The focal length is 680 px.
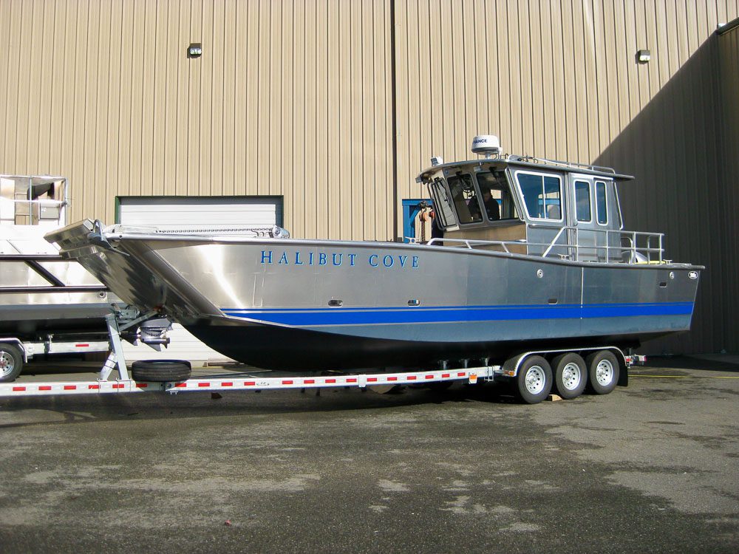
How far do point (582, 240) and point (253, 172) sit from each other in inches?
295

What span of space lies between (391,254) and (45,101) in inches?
415

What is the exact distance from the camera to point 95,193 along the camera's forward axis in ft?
47.3

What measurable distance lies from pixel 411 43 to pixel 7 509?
12.7 metres

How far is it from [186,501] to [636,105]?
13.9 m

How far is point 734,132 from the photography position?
51.1ft

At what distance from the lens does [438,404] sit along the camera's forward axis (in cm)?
912

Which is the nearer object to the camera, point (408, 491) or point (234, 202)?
point (408, 491)

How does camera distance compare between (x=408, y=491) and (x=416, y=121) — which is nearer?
(x=408, y=491)

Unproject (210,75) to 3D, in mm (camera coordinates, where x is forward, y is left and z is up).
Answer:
(14578, 3435, 4344)

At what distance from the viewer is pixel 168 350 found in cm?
1410

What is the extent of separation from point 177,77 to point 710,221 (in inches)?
487

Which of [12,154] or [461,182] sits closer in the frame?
[461,182]

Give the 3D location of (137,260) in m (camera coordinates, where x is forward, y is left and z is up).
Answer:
(6.70, 2.31, 0.16)

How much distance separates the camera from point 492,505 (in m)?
4.71

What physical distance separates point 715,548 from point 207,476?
3668mm

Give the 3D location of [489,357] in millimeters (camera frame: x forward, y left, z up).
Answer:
(9008, -1601, -1069)

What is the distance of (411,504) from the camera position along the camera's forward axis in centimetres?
472

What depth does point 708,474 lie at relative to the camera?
18.2 feet

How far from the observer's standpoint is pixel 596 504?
15.5ft

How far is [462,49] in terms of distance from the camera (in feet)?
48.8

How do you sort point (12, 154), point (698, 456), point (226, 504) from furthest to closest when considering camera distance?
point (12, 154) → point (698, 456) → point (226, 504)

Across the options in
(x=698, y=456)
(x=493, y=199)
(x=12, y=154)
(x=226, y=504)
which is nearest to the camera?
(x=226, y=504)
